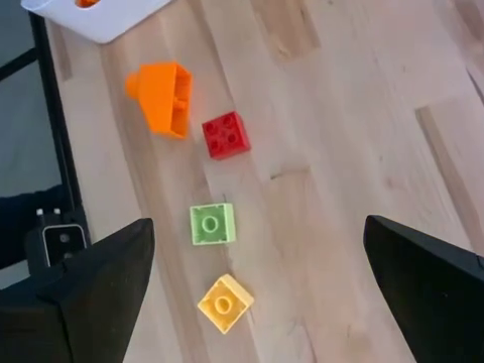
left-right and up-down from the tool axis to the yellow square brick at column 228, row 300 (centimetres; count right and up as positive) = [-2, -13]
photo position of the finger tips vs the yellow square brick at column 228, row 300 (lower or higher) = higher
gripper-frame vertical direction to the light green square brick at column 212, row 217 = down
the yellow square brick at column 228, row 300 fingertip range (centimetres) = 17
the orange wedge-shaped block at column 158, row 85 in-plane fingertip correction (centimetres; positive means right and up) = [-8, 3]
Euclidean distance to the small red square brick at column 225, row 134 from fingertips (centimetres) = 18
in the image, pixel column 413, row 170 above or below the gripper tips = above
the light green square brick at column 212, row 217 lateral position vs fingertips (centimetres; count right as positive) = -3
